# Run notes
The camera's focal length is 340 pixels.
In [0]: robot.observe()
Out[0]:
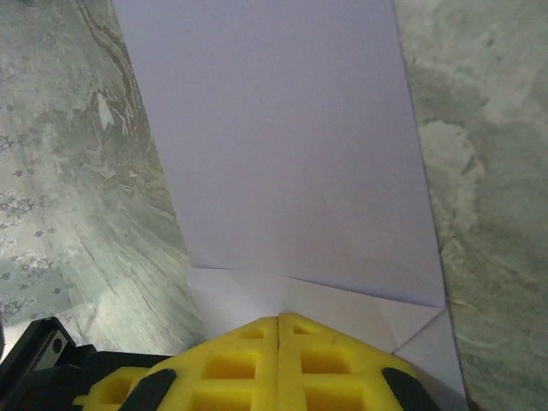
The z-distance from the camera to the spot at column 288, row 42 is 2.6 in.
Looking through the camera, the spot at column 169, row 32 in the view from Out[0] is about 4.0 in away.
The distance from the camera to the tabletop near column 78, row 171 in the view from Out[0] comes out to 10.0 in.
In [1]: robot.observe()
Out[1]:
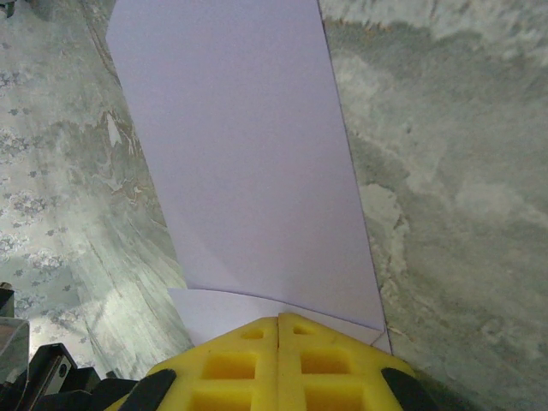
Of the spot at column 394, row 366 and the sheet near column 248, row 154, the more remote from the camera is the sheet near column 248, row 154.
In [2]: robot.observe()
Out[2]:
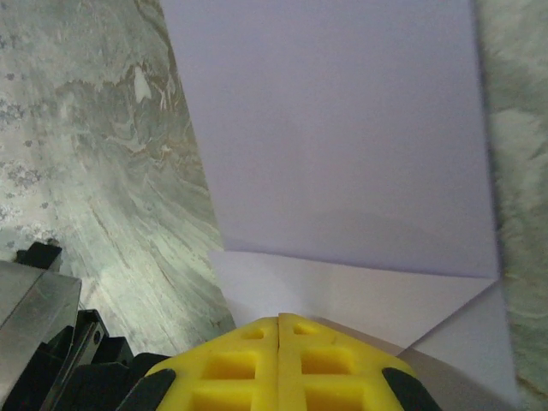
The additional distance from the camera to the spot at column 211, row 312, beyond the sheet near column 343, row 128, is 3.4 in.
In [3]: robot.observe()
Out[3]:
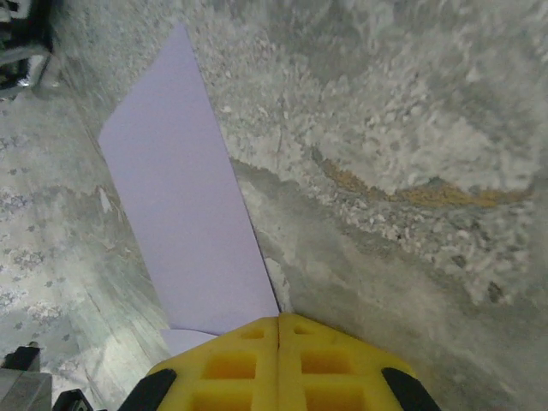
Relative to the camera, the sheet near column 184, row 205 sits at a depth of 5.1 in.
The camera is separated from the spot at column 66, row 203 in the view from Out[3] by 13.3 in.
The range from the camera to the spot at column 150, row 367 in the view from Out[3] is 9.6 in.
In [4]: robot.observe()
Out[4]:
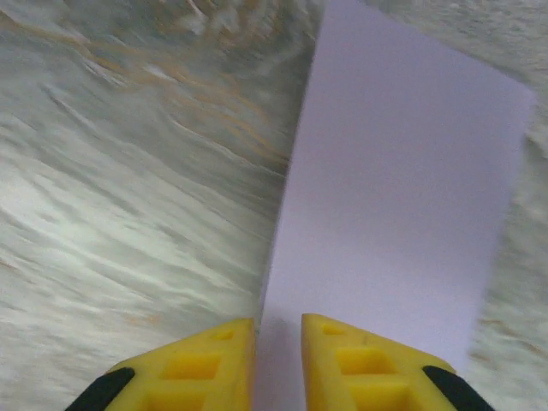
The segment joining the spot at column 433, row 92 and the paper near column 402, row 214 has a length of 2.0 in.
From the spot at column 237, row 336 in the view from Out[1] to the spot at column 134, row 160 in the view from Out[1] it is 4.7 in.
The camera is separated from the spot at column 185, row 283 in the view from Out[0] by 5.8 in.
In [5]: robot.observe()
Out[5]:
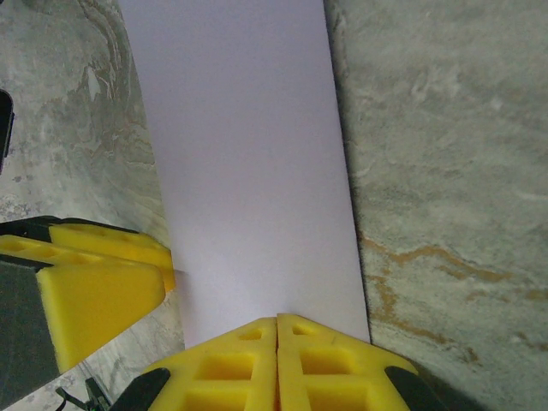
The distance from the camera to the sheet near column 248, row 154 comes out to 3.6 in.
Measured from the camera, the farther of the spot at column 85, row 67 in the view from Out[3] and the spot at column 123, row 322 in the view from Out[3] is the spot at column 123, row 322 in the view from Out[3].
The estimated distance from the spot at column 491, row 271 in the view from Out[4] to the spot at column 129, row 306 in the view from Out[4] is 5.8 in.
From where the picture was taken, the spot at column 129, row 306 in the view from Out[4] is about 4.9 in away.
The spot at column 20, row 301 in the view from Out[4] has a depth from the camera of 4.7 in.
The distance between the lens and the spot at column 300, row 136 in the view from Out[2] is 3.7 in.
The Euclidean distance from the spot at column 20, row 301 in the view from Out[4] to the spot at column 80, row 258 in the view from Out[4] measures 1.0 in.
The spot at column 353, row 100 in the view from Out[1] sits 2.4 in from the camera.
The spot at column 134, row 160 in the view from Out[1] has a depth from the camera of 6.5 in.
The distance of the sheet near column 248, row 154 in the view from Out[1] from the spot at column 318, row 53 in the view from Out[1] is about 1.3 in.
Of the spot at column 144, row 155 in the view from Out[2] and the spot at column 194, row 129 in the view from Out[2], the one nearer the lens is the spot at column 194, row 129 in the view from Out[2].
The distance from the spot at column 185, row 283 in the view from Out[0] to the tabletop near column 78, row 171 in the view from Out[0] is 6.6 in.
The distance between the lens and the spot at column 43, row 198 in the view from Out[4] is 4.7 in.
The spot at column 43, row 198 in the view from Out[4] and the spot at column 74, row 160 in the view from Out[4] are 0.7 in apart.
